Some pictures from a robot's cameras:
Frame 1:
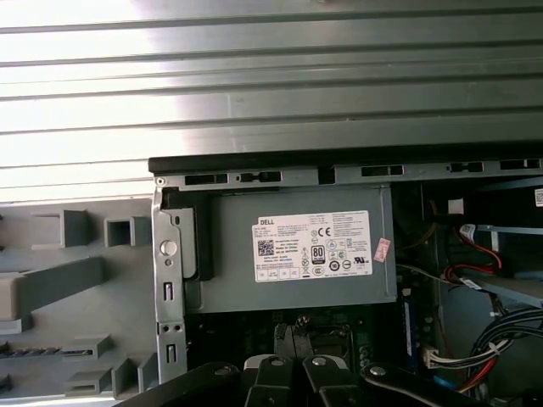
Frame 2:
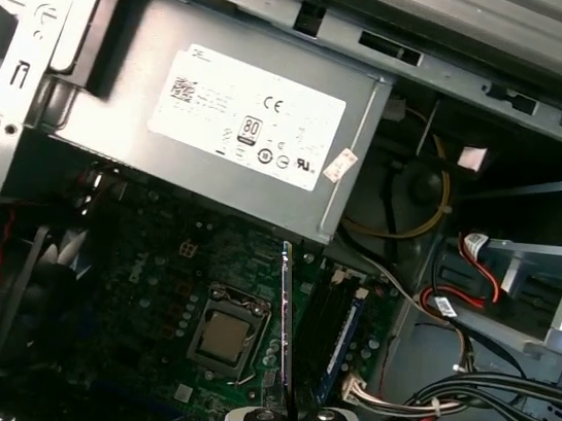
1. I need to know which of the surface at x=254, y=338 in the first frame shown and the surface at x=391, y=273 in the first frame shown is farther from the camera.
surface at x=254, y=338 in the first frame shown
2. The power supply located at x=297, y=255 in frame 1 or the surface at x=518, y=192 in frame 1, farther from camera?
surface at x=518, y=192 in frame 1
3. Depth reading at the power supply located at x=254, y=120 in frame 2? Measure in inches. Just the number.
7
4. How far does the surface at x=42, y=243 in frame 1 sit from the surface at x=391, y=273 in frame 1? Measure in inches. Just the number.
14
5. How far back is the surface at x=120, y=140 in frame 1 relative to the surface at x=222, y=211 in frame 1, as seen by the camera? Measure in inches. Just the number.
6
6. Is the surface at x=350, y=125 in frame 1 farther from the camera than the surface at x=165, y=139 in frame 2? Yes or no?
yes
